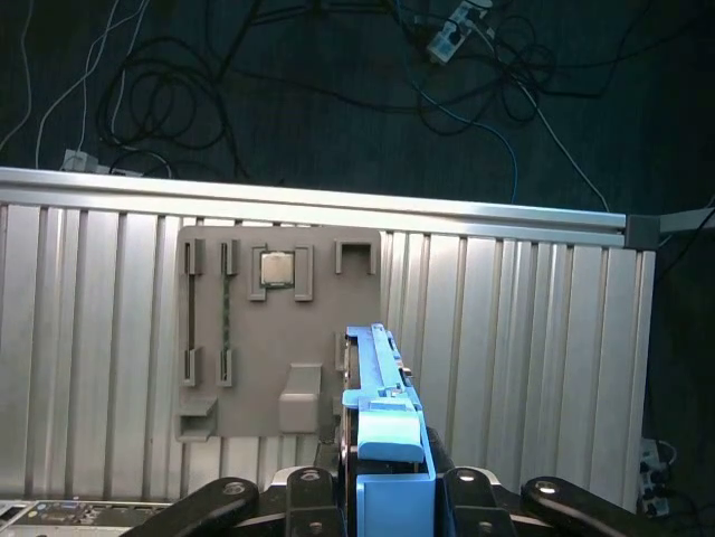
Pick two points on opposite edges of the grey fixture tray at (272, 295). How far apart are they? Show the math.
Real span ≈ 21.2 cm
Edge pixels: (278, 433), (279, 227)
Span in pixels = √((279 − 278)² + (433 − 227)²) = 206 px
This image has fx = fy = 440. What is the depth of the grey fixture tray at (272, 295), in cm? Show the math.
Distance = focal length × real span / span in pixels = 440 × 21.2 / 206 = 45.3 cm
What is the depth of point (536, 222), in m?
0.471
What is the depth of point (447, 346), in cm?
46.8
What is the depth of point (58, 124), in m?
1.229
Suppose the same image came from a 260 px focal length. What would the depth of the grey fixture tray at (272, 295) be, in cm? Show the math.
Distance = focal length × real span / span in pixels = 260 × 21.2 / 206 = 26.8 cm
